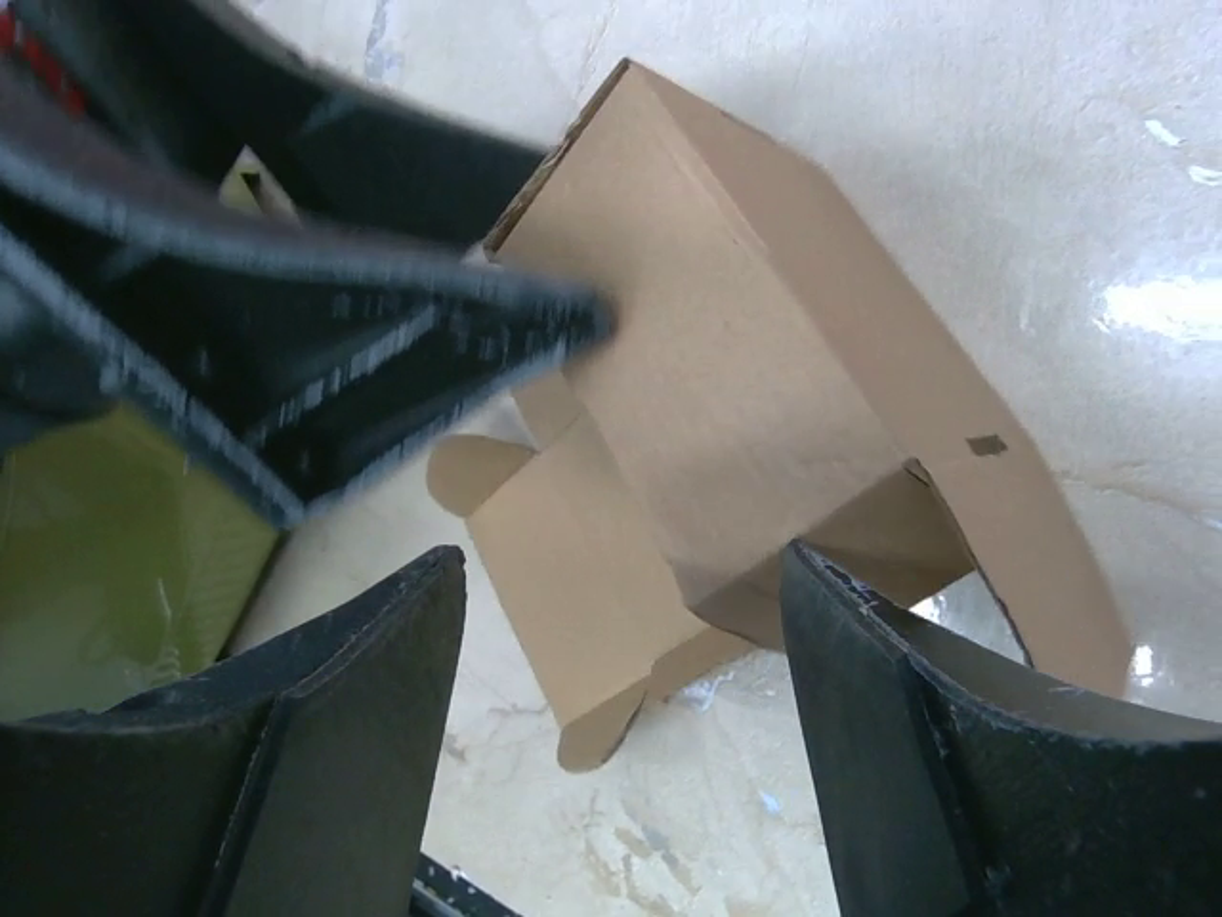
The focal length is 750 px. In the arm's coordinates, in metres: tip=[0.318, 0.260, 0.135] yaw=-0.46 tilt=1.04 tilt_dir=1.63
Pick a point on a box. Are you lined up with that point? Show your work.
Box: at (778, 392)
Going straight down, the gripper lands at: (671, 551)
Error right in the image ~ 0.025 m
Error up in the image ~ 0.033 m
Image right, in the arm's axes = (cos(yaw), sin(yaw)) = (cos(-0.46), sin(-0.46)) = (0.896, -0.444)
Image up, in the arm's axes = (-sin(yaw), cos(yaw)) = (0.444, 0.896)
Move = error right * image right + error up * image up = 0.025 * (0.896, -0.444) + 0.033 * (0.444, 0.896) = (0.037, 0.018) m
New position = tip + move = (0.318, 0.260) + (0.037, 0.018) = (0.355, 0.278) m
Distance to move = sqrt(0.037**2 + 0.018**2) = 0.041 m
Lined up (within 0.02 m)? 0.041 >= 0.02, so no
